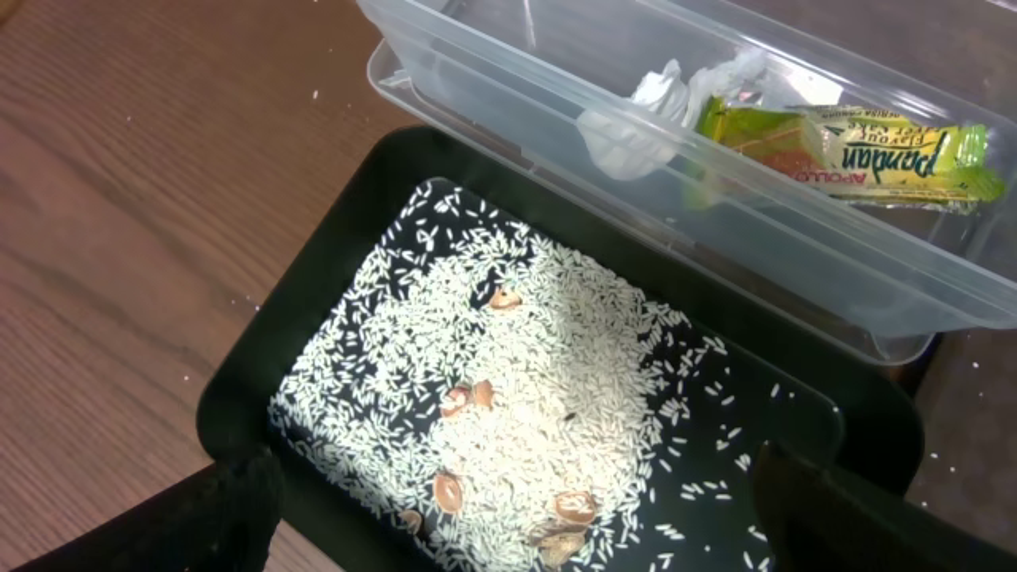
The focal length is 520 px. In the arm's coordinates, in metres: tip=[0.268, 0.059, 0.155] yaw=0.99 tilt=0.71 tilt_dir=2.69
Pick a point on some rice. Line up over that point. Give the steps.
Rice: pixel (525, 364)
Going straight down, the gripper lands at: (547, 438)
Gap right in the picture ≈ -0.010 m
Gap up in the picture ≈ 0.035 m
Picture right, in the arm's axes = (cos(yaw), sin(yaw)) = (cos(0.99), sin(0.99)) = (0.549, 0.836)
Picture up, in the arm's axes = (-sin(yaw), cos(yaw)) = (-0.836, 0.549)
Move = gap right × picture right + gap up × picture up = -0.010 × (0.549, 0.836) + 0.035 × (-0.836, 0.549) = (-0.035, 0.011) m
New position = tip + move = (0.268, 0.059) + (-0.035, 0.011) = (0.233, 0.070) m
Length of the move = √((-0.035)² + 0.011²) = 0.037 m
Lined up already (within 0.02 m)? 0.037 ≥ 0.02, so no
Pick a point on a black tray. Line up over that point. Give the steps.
Black tray: pixel (255, 382)
Going straight down, the gripper lands at: (547, 438)
Gap right in the picture ≈ -0.147 m
Gap up in the picture ≈ 0.025 m
Picture right, in the arm's axes = (cos(yaw), sin(yaw)) = (cos(0.99), sin(0.99)) = (0.549, 0.836)
Picture up, in the arm's axes = (-sin(yaw), cos(yaw)) = (-0.836, 0.549)
Move = gap right × picture right + gap up × picture up = -0.147 × (0.549, 0.836) + 0.025 × (-0.836, 0.549) = (-0.102, -0.109) m
New position = tip + move = (0.268, 0.059) + (-0.102, -0.109) = (0.166, -0.050) m
Length of the move = √((-0.102)² + (-0.109)²) = 0.149 m
Lined up already (within 0.02 m)? 0.149 ≥ 0.02, so no
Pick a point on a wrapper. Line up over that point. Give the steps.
Wrapper: pixel (842, 151)
Going straight down, the gripper lands at: (547, 438)
Gap right in the picture ≈ 0.147 m
Gap up in the picture ≈ 0.135 m
Picture right, in the arm's axes = (cos(yaw), sin(yaw)) = (cos(0.99), sin(0.99)) = (0.549, 0.836)
Picture up, in the arm's axes = (-sin(yaw), cos(yaw)) = (-0.836, 0.549)
Move = gap right × picture right + gap up × picture up = 0.147 × (0.549, 0.836) + 0.135 × (-0.836, 0.549) = (-0.032, 0.197) m
New position = tip + move = (0.268, 0.059) + (-0.032, 0.197) = (0.236, 0.256) m
Length of the move = √((-0.032)² + 0.197²) = 0.200 m
Lined up already (within 0.02 m)? 0.200 ≥ 0.02, so no
